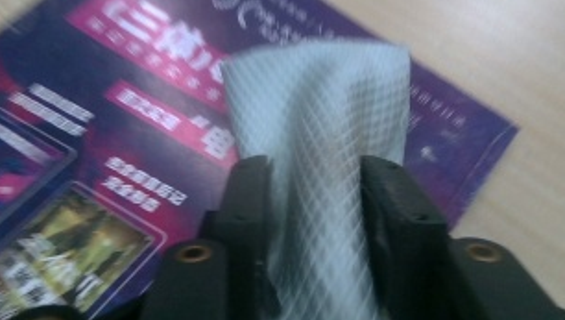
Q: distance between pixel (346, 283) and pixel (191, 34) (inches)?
5.2
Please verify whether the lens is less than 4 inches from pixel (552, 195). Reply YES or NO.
NO
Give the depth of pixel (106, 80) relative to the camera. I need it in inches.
6.3
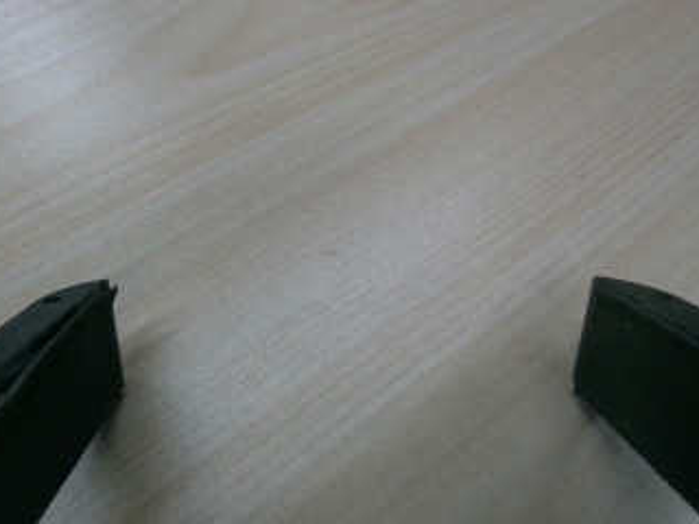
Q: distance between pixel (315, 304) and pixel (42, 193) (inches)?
2.9
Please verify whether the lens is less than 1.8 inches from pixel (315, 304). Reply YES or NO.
NO
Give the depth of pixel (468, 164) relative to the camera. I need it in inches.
4.9
